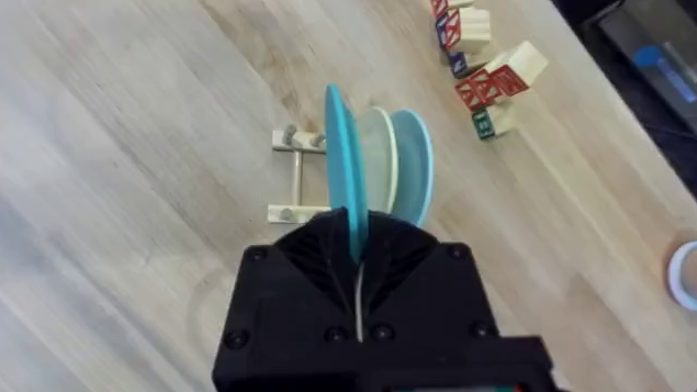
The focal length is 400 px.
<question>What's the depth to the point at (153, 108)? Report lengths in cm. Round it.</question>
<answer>36 centimetres</answer>
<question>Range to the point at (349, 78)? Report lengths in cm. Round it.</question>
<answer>39 centimetres</answer>
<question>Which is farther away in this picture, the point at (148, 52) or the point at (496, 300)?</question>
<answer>the point at (496, 300)</answer>
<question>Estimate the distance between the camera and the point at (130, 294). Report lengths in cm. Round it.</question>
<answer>35 centimetres</answer>
